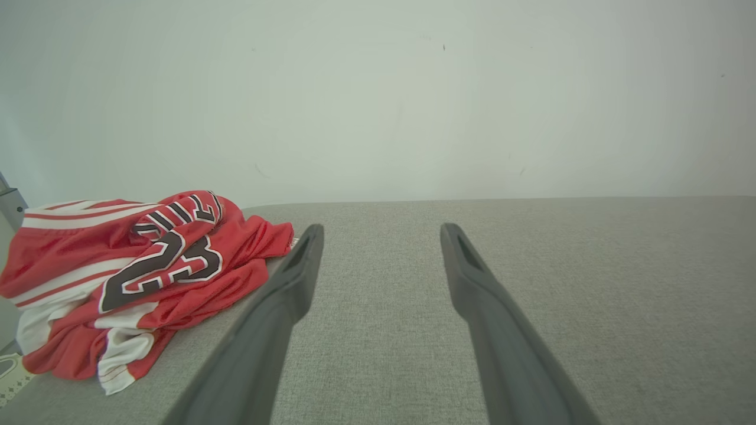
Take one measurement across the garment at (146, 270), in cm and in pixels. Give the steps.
True size ≈ 14.6 cm
Opposite edges: (141, 203), (154, 362)
Apparent size = √((154 − 141)² + (362 − 203)²) = 160 px
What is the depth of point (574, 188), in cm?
62.6
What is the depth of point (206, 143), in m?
0.605
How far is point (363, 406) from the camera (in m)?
0.196
